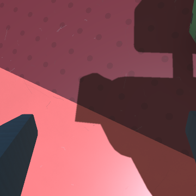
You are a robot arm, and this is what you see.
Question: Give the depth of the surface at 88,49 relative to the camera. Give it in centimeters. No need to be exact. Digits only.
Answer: 21

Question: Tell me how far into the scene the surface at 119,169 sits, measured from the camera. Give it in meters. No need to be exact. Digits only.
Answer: 0.18

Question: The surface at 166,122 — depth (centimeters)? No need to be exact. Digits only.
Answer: 17

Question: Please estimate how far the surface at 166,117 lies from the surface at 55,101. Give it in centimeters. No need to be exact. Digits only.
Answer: 11

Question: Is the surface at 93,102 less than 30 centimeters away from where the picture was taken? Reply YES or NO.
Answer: YES

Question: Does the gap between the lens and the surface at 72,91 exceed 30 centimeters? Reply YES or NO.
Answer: NO

